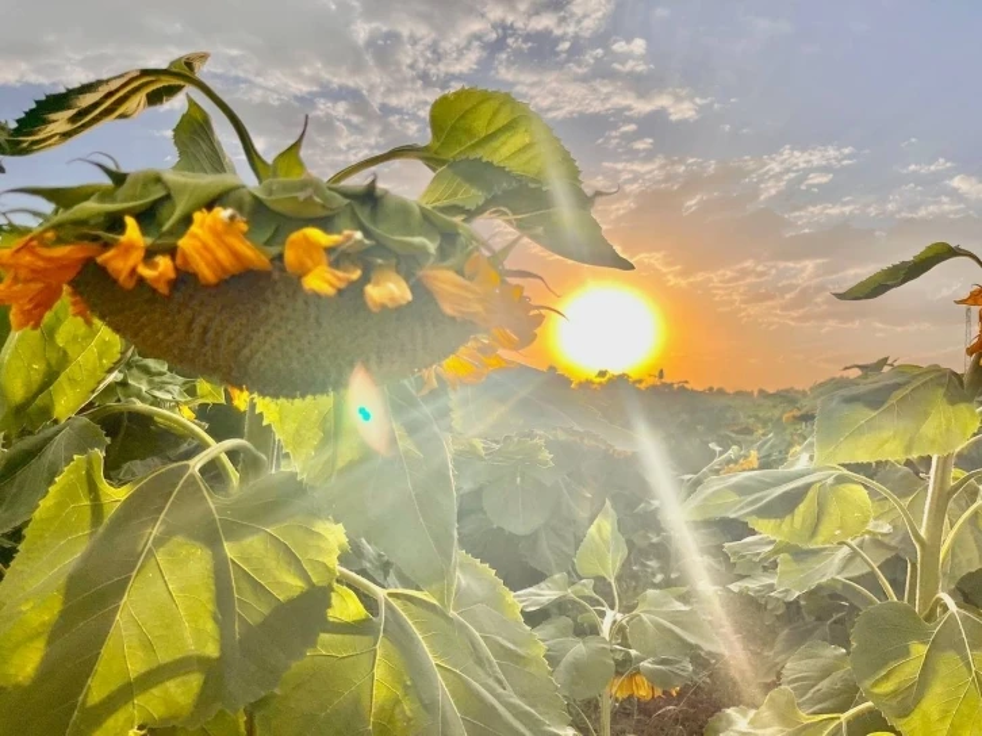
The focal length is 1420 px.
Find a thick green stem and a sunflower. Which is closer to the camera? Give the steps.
Thick green stem: pixel (933, 531), depth ≈ 146.2 cm
Sunflower: pixel (635, 687), depth ≈ 225.2 cm
Compare the depths: 146.2 < 225.2
Closer to the camera: thick green stem
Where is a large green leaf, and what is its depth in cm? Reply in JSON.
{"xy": [422, 669], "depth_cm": 97.5}
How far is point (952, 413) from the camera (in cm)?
124.5
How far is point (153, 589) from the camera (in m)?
0.852
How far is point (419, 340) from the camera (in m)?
0.806
